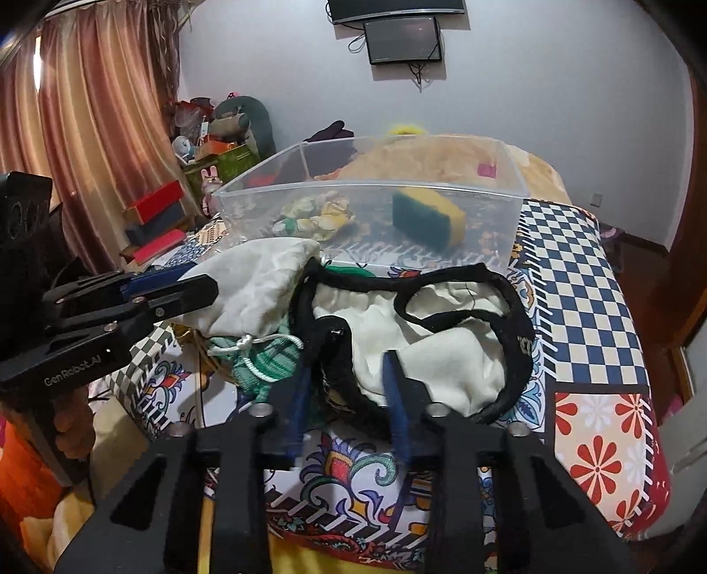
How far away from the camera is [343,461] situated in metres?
0.114

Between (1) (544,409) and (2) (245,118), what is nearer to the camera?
(1) (544,409)

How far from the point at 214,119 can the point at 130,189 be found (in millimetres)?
777

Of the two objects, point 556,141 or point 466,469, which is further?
point 556,141

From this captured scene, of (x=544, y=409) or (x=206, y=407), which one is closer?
(x=544, y=409)

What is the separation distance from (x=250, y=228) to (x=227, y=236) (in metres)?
0.111

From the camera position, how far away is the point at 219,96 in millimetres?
1499

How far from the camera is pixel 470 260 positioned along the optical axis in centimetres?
17.9

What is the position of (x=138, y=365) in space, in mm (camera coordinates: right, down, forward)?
(-185, 65, 187)

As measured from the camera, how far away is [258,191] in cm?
20.3

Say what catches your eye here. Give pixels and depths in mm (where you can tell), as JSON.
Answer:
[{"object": "clear plastic bin", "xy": [371, 189]}, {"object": "floral scrunchie", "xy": [318, 217], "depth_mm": 203}, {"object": "black-trimmed cream bag", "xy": [424, 349], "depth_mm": 119}, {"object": "patterned bedspread", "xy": [579, 282], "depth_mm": 162}, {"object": "yellow-and-green sponge", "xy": [428, 217], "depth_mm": 167}]

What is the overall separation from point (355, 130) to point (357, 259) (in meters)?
1.583

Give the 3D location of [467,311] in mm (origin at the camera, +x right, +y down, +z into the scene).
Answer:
(62, 9, 129)

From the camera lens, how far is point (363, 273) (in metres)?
0.177

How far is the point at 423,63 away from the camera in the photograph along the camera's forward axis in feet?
3.425

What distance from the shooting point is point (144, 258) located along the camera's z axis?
0.768 metres

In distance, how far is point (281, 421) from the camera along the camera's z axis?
0.074 m

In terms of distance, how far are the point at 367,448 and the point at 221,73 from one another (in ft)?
7.505
